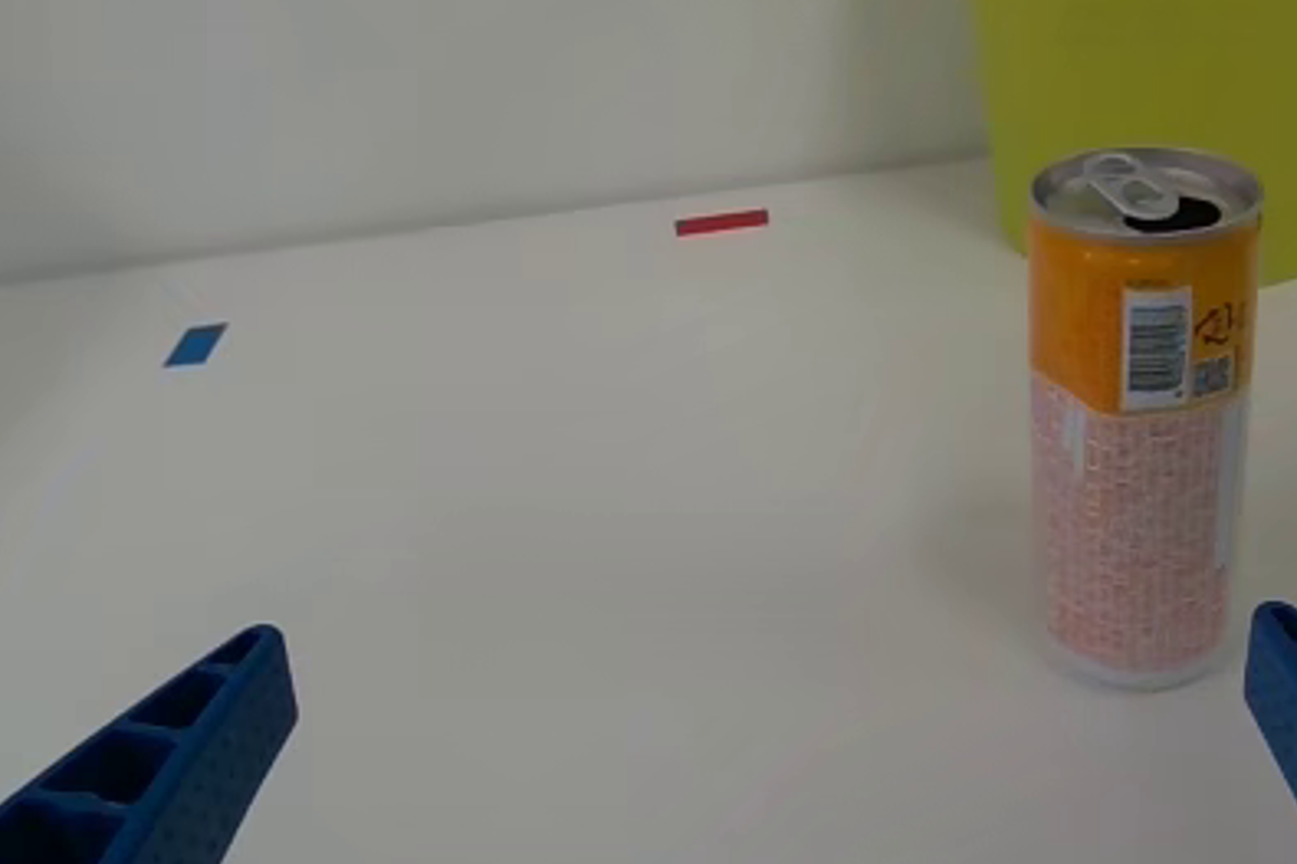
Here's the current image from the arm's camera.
Q: How wide is the can located at (x=1144, y=297), so I know how far to open the claw? A rough figure will do. Use a full sentence.
A: The estimated width of the can located at (x=1144, y=297) is 50 mm.
Q: How long does the can located at (x=1144, y=297) measure from end to end? A rough figure will do. Use a full sentence.
A: The object referred to as the can located at (x=1144, y=297) is roughly 136 mm long.
Q: What distance separates the can located at (x=1144, y=297) from the camera? A rough figure will do. Use a full sentence.
A: The depth of the can located at (x=1144, y=297) is 281 mm.
